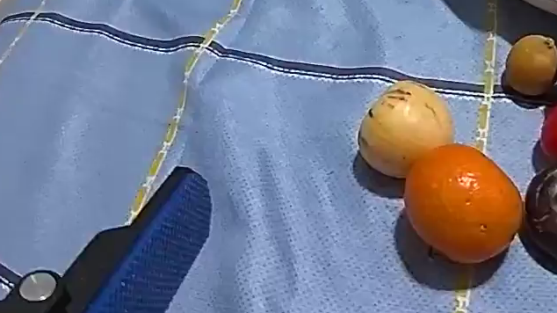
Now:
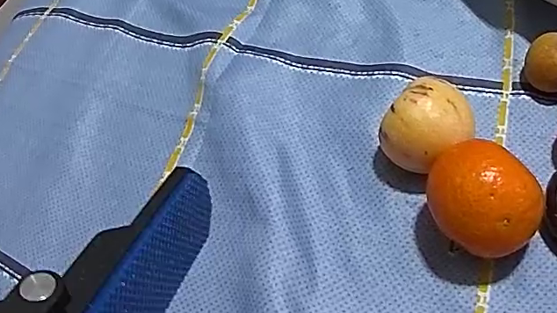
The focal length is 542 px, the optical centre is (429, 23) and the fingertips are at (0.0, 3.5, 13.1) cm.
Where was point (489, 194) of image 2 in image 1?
[466, 200]
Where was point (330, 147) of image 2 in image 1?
[311, 151]
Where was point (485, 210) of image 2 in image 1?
[461, 215]
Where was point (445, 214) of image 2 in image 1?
[423, 220]
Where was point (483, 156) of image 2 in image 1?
[460, 161]
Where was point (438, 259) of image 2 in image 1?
[417, 264]
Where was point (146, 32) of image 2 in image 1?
[130, 36]
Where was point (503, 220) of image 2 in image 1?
[480, 225]
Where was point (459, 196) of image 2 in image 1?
[436, 202]
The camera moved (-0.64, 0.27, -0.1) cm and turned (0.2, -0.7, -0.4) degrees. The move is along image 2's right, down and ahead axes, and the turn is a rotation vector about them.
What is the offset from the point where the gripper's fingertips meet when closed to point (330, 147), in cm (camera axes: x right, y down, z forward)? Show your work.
In image 1: (311, 151)
Lens distortion: too large to triangulate
Estimated depth ≈ 24.1 cm
Right of the camera ≈ -4.5 cm
Down from the camera ≈ 5.7 cm
From the fingertips = (right, down, depth) − fingertips = (-4.5, 5.7, 24.1) − (0.0, 3.5, 13.1) = (-4.5, 2.2, 11.0) cm
Between the fingers? no
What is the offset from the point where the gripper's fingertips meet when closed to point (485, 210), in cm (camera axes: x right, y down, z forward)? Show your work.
In image 1: (461, 215)
Lens distortion: small
Without the rotation = (461, 215) rotated by (-0.2, 0.7, 0.4) degrees = (466, 218)
Disparity in x = 466 − 485 = -19 px
Pixels from centre = 466 − 429 = 37 px
Depth = (focal length × move right − pixels from centre × move ahead) / disparity = (542 × (-0.64) − 37 × (-0.1)) / (-19) = (-346.88 − (-3.7)) / (-19) = -343.18 / (-19) = 18.1 cm
Right of the camera ≈ 1.9 cm
Down from the camera ≈ 6.5 cm
From the fingertips = (right, down, depth) − fingertips = (1.9, 6.5, 18.1) − (0.0, 3.5, 13.1) = (1.9, 3.0, 5.0) cm
Between the fingers? no
